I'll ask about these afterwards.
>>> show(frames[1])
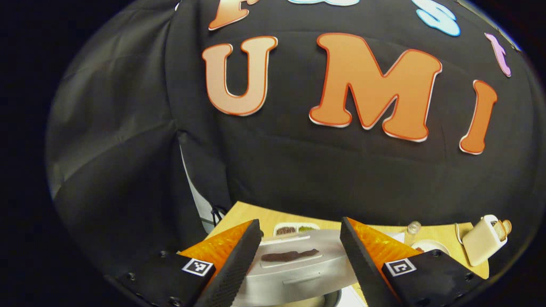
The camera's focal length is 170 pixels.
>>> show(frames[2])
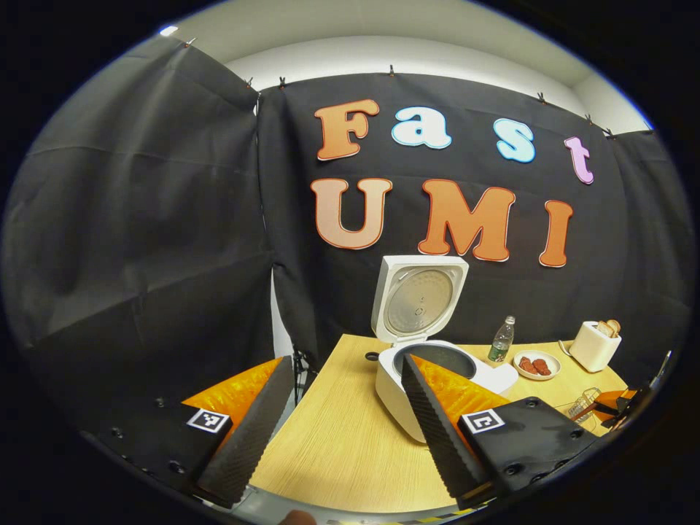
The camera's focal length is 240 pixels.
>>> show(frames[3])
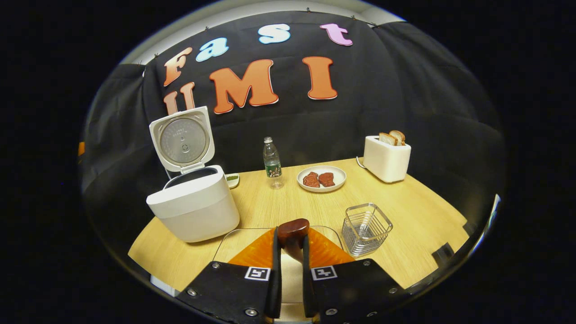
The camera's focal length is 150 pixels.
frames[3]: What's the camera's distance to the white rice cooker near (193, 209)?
25.7 centimeters
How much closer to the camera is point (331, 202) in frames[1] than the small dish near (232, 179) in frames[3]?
19.0 centimeters
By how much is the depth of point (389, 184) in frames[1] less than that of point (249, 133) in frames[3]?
32.7 centimeters
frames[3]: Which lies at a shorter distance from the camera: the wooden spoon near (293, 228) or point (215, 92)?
The wooden spoon near (293, 228)
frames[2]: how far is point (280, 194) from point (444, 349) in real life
93.0 centimeters
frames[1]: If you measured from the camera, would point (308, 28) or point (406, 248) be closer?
Point (406, 248)
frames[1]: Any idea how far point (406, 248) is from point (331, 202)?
50.7 centimeters
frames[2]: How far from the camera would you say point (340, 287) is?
101.6 centimeters
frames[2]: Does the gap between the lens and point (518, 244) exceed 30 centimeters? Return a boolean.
True
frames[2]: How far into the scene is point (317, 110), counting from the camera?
84.2 centimeters
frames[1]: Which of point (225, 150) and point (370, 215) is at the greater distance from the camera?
Point (225, 150)
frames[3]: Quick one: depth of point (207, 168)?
48.8 centimeters
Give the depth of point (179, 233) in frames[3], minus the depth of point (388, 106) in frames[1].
-11.5 centimeters
